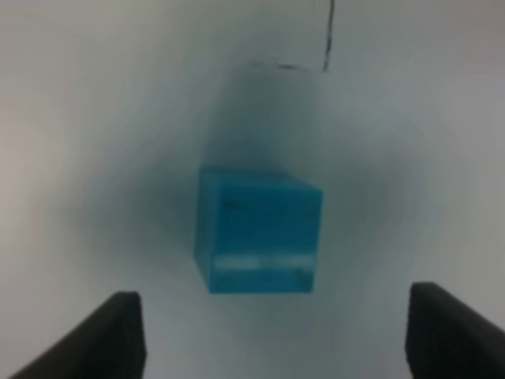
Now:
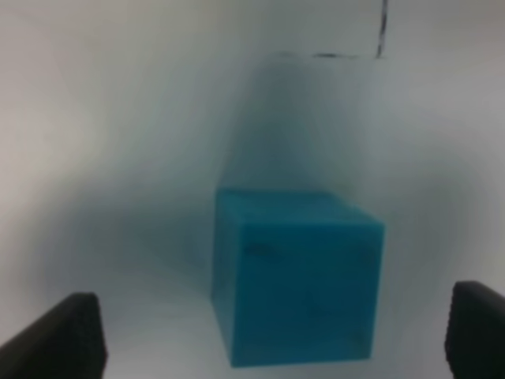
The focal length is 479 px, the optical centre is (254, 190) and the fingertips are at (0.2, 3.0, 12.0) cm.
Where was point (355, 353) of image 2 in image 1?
[299, 287]
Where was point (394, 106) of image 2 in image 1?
[337, 108]
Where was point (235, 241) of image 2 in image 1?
[216, 199]
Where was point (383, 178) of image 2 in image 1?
[329, 163]
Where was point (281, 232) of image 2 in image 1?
[249, 193]
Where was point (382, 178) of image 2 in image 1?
[328, 163]
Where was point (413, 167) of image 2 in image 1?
[352, 156]
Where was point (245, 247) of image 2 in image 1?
[222, 202]
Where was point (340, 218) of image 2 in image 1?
[292, 185]
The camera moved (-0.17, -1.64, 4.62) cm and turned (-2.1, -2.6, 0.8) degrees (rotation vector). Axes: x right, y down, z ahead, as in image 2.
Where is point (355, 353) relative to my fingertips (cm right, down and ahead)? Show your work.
In image 1: (299, 287)
Lens distortion: small
Corrected for the turn = (299, 287) rotated by (2.1, 2.6, -0.8) degrees = (322, 269)
Disparity in y = 269 − 353 = -84 px
Pixels from centre = 269 − 190 = 79 px
Depth = (focal length × move down − pixels from centre × move ahead) / disparity = (479 × (-1.64) − 79 × 4.62) / (-84) = (-785.56 − 364.98) / (-84) = -1150.54 / (-84) = 13.7 cm
Right of the camera = (x − centre x) × depth / focal length = (355 − 254) × 13.7 / 479 = 2.9 cm
Down from the camera = (y − centre y) × depth / focal length = (353 − 190) × 13.7 / 479 = 4.7 cm
Offset = (right, down, depth) − fingertips = (2.9, 4.7, 13.7) − (0.2, 3.0, 12.0) = (2.7, 1.7, 1.7) cm
If I closed now, would that point be between the fingertips? no
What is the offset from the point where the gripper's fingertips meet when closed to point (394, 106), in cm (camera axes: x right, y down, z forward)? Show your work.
In image 1: (337, 108)
Lens distortion: small
Corrected for the turn = (337, 108) rotated by (2.1, 2.6, -0.8) degrees = (359, 88)
Disparity in x = 359 − 394 = -35 px
Pixels from centre = 359 − 254 = 105 px
Depth = (focal length × move right − pixels from centre × move ahead) / disparity = (479 × (-0.17) − 105 × 4.62) / (-35) = (-81.43 − 485.1) / (-35) = -566.53 / (-35) = 16.2 cm
Right of the camera = (x − centre x) × depth / focal length = (394 − 254) × 16.2 / 479 = 4.7 cm
Down from the camera = (y − centre y) × depth / focal length = (106 − 190) × 16.2 / 479 = -2.8 cm
Offset = (right, down, depth) − fingertips = (4.7, -2.8, 16.2) − (0.2, 3.0, 12.0) = (4.5, -5.8, 4.2) cm
If I closed now, would that point be between the fingertips? no
